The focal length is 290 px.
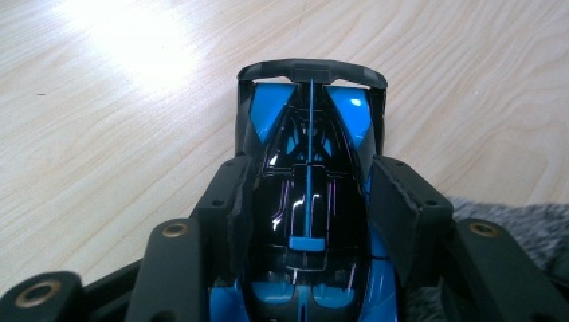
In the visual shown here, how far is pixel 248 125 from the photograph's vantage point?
11.3 cm

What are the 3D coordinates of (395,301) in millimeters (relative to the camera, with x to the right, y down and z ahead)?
(31, 39, 80)

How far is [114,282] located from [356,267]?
0.201ft

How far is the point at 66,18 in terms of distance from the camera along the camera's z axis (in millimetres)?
211

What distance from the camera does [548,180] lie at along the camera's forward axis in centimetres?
14.7

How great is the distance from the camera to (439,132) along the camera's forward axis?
161 millimetres

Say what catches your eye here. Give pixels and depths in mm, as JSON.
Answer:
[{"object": "blue toy car", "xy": [309, 167], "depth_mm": 94}, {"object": "table", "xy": [101, 134], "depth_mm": 157}]

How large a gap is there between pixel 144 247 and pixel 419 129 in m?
0.152

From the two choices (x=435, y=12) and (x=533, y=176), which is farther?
(x=435, y=12)

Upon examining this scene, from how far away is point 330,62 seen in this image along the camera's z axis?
0.134 meters

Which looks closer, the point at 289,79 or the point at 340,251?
the point at 340,251

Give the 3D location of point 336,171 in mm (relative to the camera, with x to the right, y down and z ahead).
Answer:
(17, 3, 95)

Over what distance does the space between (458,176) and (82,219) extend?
0.599 ft

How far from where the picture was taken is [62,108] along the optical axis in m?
0.166

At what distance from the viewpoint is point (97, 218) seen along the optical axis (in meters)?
0.133

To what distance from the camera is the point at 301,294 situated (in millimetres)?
81

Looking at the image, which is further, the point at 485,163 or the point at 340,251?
the point at 485,163

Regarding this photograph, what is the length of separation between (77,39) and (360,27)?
19.8 centimetres
